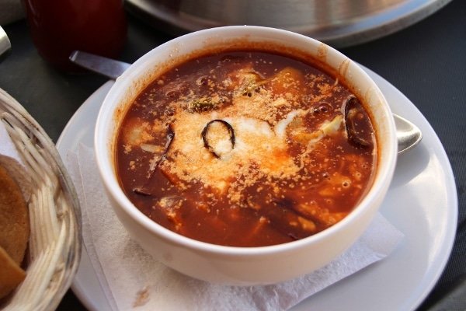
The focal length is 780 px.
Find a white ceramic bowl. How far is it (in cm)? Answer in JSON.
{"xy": [244, 256], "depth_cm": 30.6}
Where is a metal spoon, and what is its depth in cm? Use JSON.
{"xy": [116, 69], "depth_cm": 43.2}
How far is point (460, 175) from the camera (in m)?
0.425
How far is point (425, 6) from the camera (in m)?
0.478
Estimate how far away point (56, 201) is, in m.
0.347
